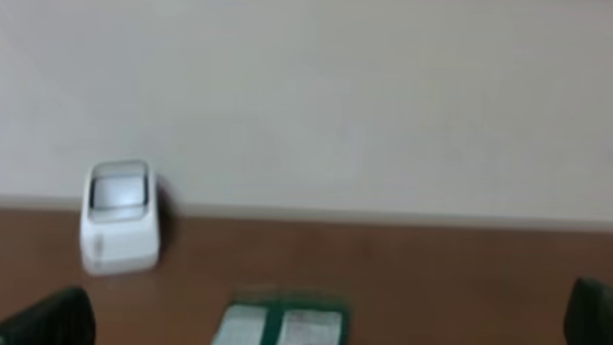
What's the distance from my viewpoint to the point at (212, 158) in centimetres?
68.7 cm
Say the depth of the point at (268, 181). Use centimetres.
70.3 cm
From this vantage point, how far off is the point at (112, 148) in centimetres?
68.1 cm
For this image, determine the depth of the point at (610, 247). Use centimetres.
69.7 cm
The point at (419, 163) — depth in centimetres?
68.5 cm
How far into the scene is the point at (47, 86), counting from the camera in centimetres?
64.1 cm
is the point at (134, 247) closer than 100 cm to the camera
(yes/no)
yes
